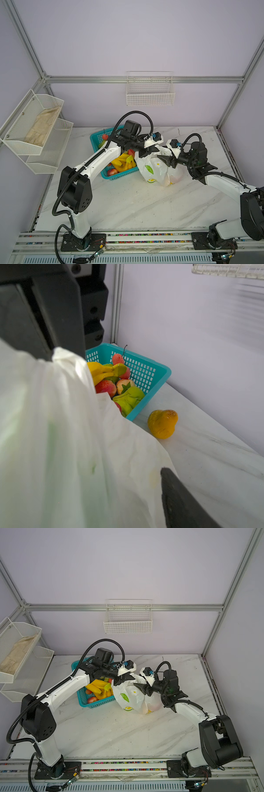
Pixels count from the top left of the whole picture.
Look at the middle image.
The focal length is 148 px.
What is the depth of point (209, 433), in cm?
39.3
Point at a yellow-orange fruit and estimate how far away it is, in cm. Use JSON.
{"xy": [162, 424], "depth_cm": 33.5}
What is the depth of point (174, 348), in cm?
51.7
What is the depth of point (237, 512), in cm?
26.5
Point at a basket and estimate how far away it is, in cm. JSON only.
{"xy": [144, 371], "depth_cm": 46.1}
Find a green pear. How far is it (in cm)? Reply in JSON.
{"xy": [127, 400], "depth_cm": 38.8}
